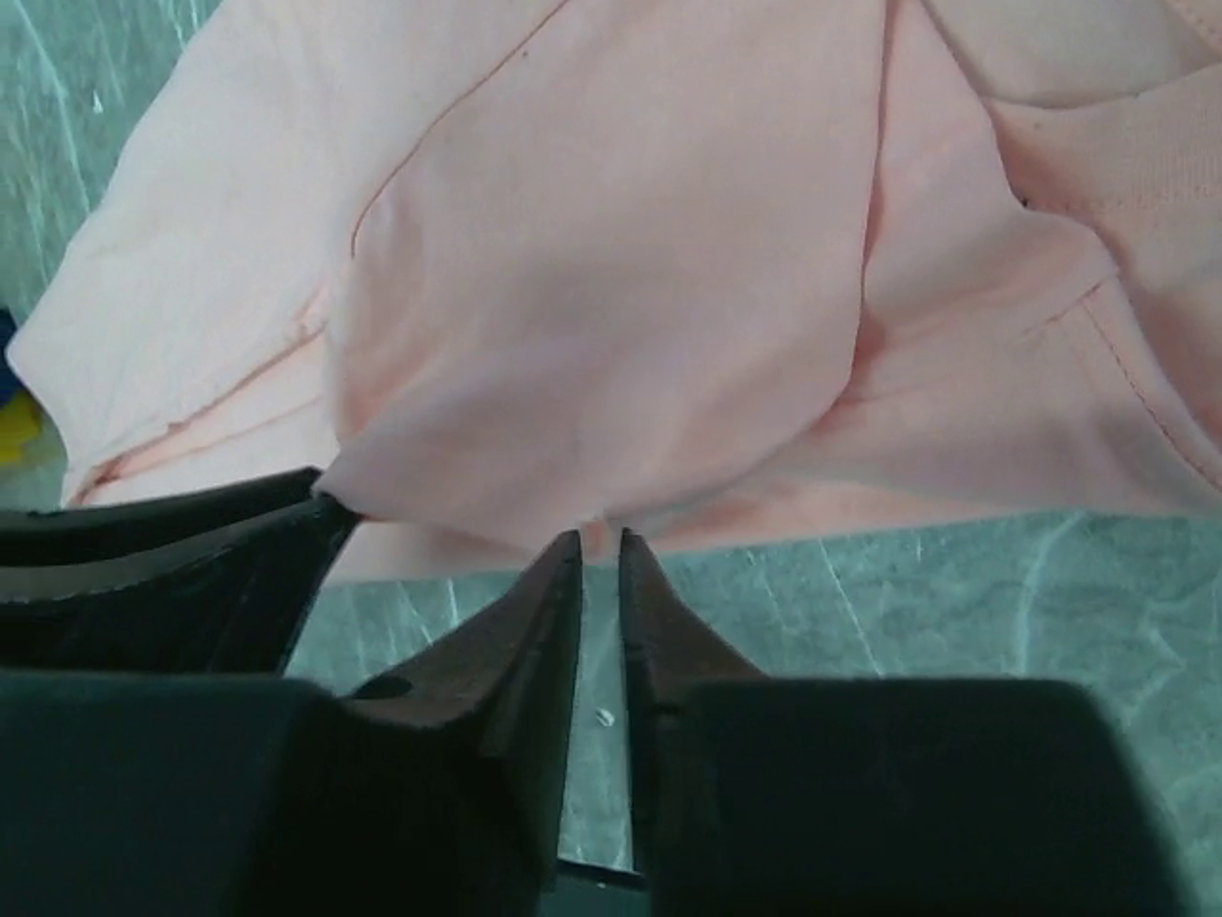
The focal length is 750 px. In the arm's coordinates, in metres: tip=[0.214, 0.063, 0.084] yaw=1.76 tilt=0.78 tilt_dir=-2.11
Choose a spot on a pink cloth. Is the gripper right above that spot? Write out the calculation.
Pink cloth: pixel (694, 272)
Going straight down, the gripper lands at: (746, 457)
Gap right in the picture ≈ -0.025 m
Gap up in the picture ≈ 0.043 m
Picture right, in the arm's axes = (cos(yaw), sin(yaw)) = (cos(1.76), sin(1.76)) = (-0.188, 0.982)
Picture up, in the arm's axes = (-sin(yaw), cos(yaw)) = (-0.982, -0.188)
Move = gap right * picture right + gap up * picture up = -0.025 * (-0.188, 0.982) + 0.043 * (-0.982, -0.188) = (-0.038, -0.033) m
Goal = tip + move = (0.214, 0.063) + (-0.038, -0.033) = (0.176, 0.030) m
Distance to move = sqrt((-0.038)^2 + (-0.033)^2) = 0.050 m
Lined up (within 0.02 m)? 0.050 >= 0.02, so no
